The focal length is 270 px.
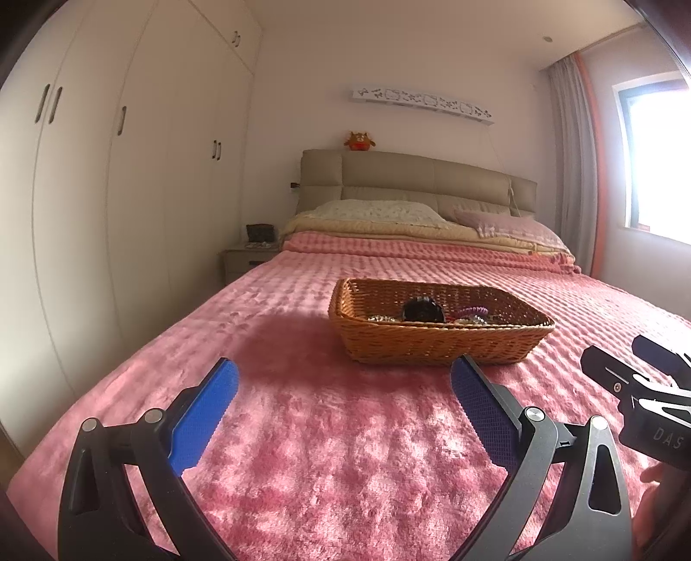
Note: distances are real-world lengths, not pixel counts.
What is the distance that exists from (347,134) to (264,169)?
2.265 ft

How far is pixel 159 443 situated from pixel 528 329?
1.056 ft

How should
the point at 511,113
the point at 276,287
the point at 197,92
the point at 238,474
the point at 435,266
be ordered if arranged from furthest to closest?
the point at 511,113
the point at 197,92
the point at 435,266
the point at 276,287
the point at 238,474

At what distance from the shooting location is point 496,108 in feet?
5.278

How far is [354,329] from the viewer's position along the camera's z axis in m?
0.254

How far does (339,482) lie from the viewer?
14.0 centimetres

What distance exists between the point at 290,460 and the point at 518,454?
0.155 meters

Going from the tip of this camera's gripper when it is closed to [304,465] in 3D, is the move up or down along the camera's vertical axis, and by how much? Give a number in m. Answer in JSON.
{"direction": "down", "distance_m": 0.091}

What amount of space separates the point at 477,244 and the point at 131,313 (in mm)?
1628

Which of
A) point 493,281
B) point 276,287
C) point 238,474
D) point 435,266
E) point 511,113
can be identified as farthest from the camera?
point 511,113

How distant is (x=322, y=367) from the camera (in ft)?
0.910

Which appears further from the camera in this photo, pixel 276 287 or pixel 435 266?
pixel 435 266

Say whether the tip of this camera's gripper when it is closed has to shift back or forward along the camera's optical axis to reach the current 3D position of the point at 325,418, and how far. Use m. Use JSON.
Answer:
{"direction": "forward", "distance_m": 0.072}

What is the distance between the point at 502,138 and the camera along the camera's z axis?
1683 mm

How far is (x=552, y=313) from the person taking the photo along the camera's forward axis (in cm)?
45.0

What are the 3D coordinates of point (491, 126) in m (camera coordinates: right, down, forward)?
(1.215, -1.314, 1.663)

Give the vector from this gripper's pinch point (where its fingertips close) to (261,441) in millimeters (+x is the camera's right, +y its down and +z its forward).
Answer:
(-62, 84, 39)

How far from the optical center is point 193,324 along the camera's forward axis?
1.151 ft

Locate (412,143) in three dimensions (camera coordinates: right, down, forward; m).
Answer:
(0.511, -1.065, 1.757)

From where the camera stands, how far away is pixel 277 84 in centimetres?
164.9

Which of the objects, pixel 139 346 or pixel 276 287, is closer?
pixel 276 287

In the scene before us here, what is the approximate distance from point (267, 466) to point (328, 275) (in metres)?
0.545

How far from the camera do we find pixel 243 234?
1963 millimetres

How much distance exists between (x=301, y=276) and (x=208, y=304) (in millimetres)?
259

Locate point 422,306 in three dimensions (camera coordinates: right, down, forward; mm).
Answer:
(100, 27, 332)

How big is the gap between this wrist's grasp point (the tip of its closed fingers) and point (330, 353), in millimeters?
184

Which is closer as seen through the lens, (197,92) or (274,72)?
(197,92)
